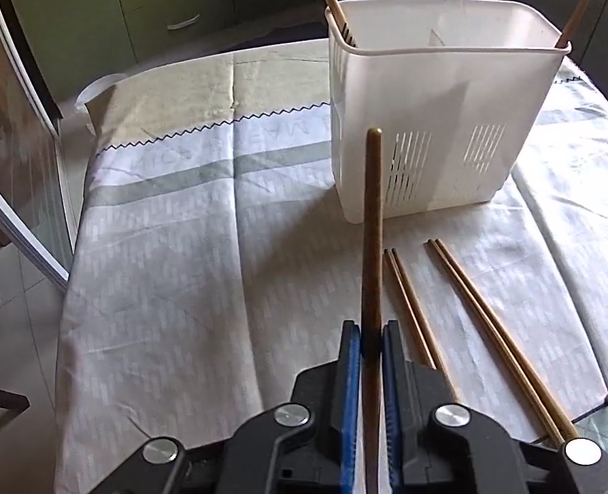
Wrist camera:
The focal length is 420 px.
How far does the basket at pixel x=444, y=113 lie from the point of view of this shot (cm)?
22.8 centimetres
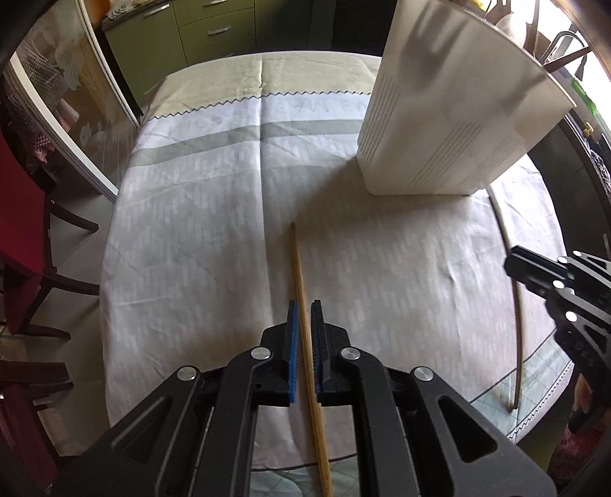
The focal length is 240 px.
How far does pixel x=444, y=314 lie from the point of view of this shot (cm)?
15.8 centimetres
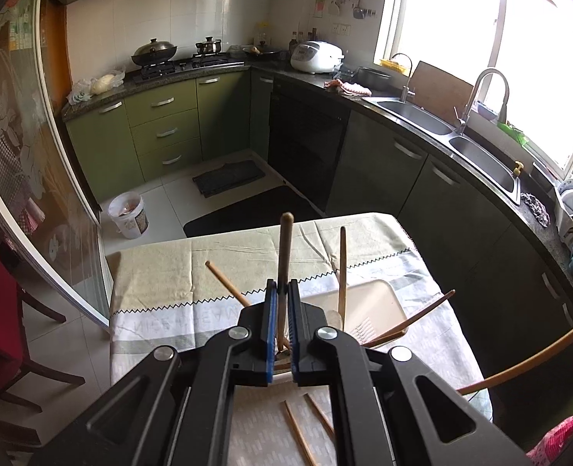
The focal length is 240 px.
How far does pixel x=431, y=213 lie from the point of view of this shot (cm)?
81.0 centimetres
